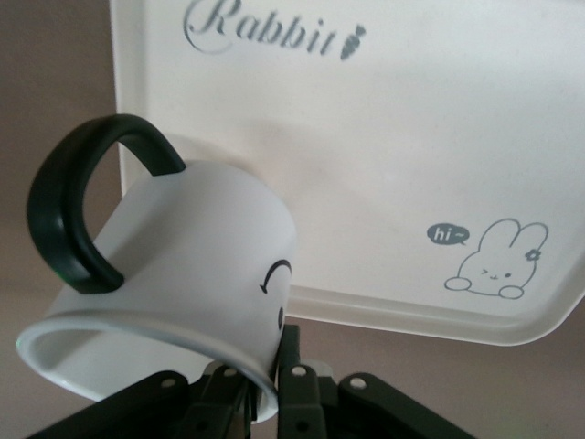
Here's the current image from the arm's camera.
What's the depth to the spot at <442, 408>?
Relative to the camera, the spot at <442, 408> sits at a depth of 32.2 centimetres.
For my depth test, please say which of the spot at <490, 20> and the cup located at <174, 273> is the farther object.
When the spot at <490, 20> and the cup located at <174, 273> are compared by camera distance, the farther is the spot at <490, 20>.
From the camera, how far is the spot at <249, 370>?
The depth of the spot at <249, 370> is 11.2 centimetres.
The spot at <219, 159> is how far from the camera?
By my estimate, the spot at <219, 159> is 20.4 centimetres from the camera.
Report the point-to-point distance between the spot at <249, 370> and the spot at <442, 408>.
The distance from the spot at <249, 370> to the spot at <442, 408> is 28.5 centimetres.
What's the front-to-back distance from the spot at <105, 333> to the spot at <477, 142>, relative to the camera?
The extra depth of the spot at <477, 142> over the spot at <105, 333> is 4.9 centimetres.
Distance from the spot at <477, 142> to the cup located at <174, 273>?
The real-world distance between the cup located at <174, 273> and the spot at <477, 142> is approximately 17.4 centimetres.
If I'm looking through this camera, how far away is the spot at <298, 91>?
Along the camera's viewing axis, the spot at <298, 91> is 18.5 centimetres out.
